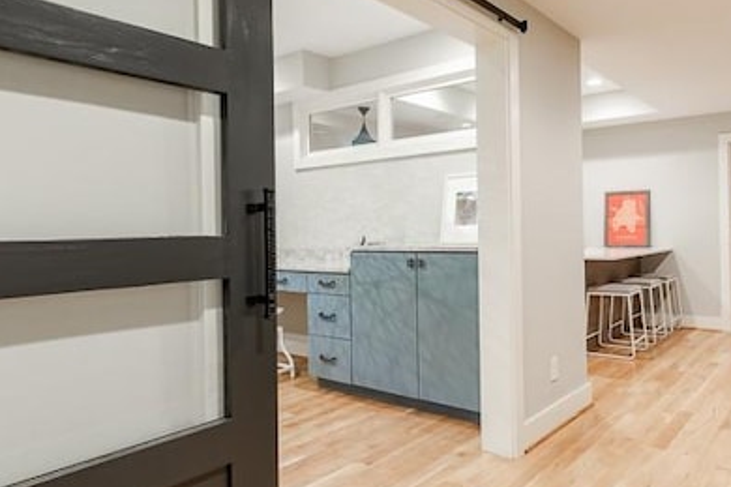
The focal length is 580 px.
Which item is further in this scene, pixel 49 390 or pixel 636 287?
pixel 636 287

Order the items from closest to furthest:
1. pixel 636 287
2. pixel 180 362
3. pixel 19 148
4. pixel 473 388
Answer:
1. pixel 19 148
2. pixel 180 362
3. pixel 473 388
4. pixel 636 287

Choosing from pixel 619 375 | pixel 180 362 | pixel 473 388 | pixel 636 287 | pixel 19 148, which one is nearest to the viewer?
pixel 19 148

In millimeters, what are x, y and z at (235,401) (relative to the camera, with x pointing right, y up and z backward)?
(-304, -380, -1472)

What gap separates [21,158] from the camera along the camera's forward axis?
3.98ft

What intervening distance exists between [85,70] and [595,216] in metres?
6.15

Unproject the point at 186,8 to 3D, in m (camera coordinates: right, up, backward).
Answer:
(-0.41, 0.56, -1.42)

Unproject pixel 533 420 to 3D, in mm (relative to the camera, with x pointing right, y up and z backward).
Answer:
(867, -908, -2907)

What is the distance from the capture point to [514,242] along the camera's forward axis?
2782 mm

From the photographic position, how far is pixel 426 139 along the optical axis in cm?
424

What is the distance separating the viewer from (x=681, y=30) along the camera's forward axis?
3266mm

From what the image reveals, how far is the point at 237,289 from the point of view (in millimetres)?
1460

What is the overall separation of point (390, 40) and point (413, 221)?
1363mm

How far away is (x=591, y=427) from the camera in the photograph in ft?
10.2

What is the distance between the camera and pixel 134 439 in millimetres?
1362

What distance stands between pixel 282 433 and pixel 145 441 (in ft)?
6.83

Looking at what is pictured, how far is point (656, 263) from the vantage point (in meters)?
6.05

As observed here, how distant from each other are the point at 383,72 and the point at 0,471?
12.2ft

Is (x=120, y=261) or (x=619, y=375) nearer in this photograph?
(x=120, y=261)

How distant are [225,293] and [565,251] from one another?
234 centimetres

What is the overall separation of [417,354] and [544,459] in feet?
3.35

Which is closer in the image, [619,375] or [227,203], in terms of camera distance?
[227,203]

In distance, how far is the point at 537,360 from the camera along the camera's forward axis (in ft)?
9.78
